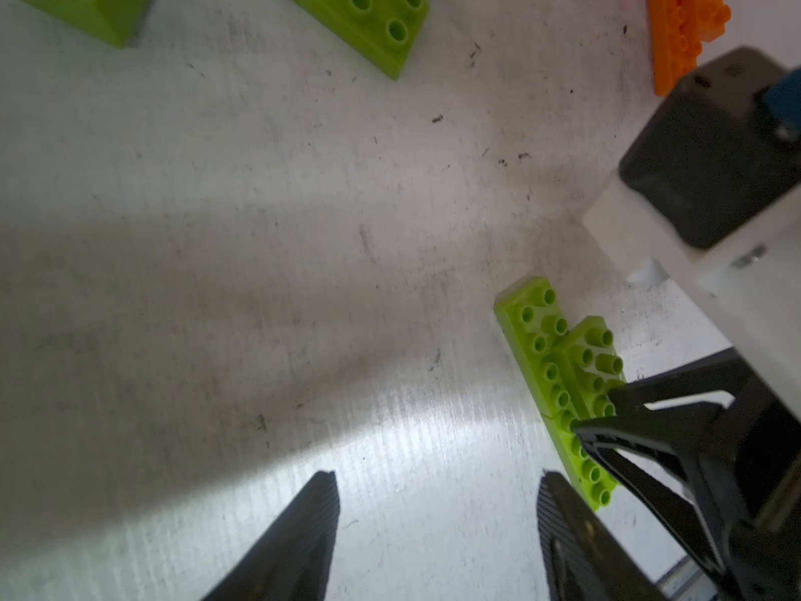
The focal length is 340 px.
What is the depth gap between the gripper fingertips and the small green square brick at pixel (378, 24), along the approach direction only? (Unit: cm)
10.2 centimetres
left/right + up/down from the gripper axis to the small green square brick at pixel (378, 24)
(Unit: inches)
0.9 inches to the left, 4.7 inches up
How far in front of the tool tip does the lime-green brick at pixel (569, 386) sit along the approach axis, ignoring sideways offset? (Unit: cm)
7.3 centimetres
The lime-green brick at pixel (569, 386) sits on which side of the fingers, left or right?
right
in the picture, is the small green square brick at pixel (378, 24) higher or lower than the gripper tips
higher
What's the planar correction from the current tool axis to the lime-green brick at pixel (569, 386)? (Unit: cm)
6.7 centimetres to the right, 2.8 centimetres down
